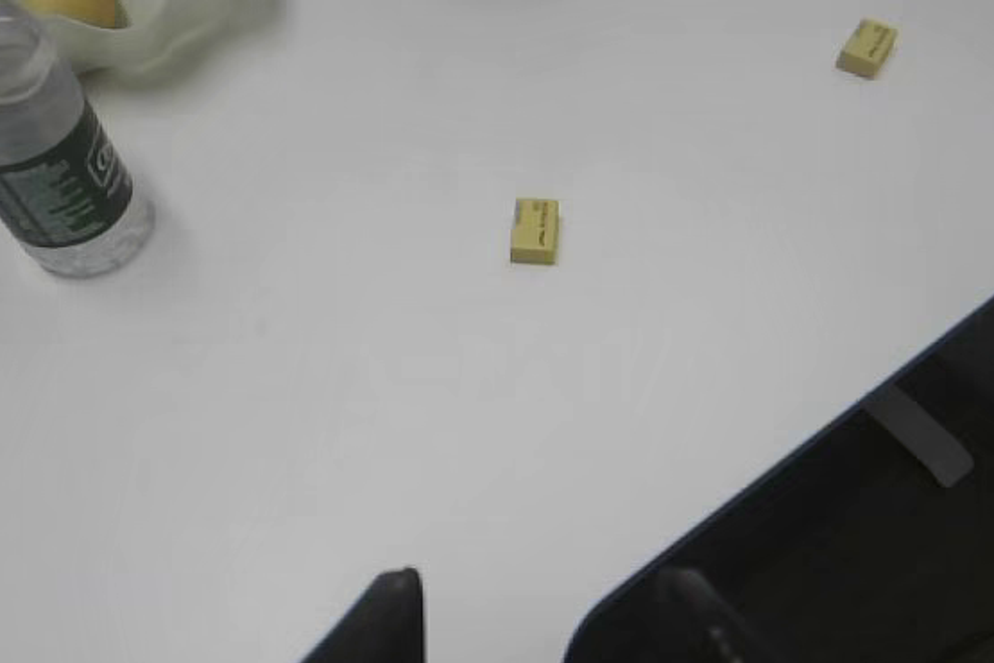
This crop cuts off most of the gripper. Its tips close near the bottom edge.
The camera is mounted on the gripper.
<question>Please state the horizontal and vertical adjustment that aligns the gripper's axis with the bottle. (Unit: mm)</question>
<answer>left 198 mm; up 45 mm</answer>
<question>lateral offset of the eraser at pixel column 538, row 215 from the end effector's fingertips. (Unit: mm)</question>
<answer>right 6 mm</answer>
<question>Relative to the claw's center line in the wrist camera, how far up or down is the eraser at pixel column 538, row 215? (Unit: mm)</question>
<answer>up 4 mm</answer>
